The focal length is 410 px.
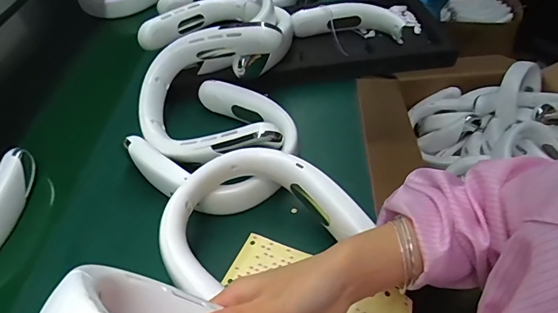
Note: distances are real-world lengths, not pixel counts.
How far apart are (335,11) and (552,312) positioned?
1.980 ft

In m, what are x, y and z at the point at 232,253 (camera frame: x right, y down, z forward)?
(-0.057, 0.119, 0.505)

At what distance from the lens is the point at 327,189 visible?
42.8cm

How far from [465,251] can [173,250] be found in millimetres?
268

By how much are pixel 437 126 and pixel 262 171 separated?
2.855 feet

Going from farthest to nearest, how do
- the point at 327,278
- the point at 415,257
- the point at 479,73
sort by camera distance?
the point at 479,73 → the point at 415,257 → the point at 327,278

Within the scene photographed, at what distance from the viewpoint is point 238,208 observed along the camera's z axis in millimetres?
492

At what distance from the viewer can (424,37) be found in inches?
29.30

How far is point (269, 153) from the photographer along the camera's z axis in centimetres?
44.1

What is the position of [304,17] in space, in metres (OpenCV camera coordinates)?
(0.044, -0.246, 0.725)

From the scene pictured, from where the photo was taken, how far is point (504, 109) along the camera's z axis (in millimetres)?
1142

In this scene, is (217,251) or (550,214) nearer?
(550,214)

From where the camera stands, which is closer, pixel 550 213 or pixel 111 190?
pixel 550 213

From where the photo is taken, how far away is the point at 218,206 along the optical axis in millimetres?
487

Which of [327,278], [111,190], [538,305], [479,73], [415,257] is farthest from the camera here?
[479,73]

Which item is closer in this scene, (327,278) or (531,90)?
(327,278)

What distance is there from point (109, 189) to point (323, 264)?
0.347 metres

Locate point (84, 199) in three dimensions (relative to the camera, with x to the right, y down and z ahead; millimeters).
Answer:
(-258, 57, 543)

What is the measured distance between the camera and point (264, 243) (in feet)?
1.509

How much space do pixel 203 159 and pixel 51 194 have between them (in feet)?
0.879

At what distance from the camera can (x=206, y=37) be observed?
55.4cm

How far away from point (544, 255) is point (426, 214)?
0.405 feet

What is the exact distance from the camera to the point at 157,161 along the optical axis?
1.658 ft
